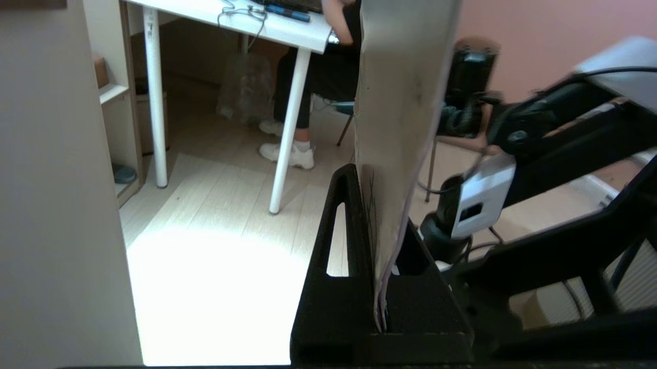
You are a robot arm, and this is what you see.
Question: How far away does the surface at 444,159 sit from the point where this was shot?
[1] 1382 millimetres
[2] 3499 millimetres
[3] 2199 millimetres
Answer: 3

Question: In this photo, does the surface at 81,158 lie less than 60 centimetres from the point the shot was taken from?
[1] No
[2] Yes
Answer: 2

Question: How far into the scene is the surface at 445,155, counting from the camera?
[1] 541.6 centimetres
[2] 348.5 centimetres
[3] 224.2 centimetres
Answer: 3

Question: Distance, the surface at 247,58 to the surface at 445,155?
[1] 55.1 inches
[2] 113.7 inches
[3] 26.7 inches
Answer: 1

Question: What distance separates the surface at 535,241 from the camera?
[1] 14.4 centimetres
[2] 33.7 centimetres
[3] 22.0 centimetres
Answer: 3

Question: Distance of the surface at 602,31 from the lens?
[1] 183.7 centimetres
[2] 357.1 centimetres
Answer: 1

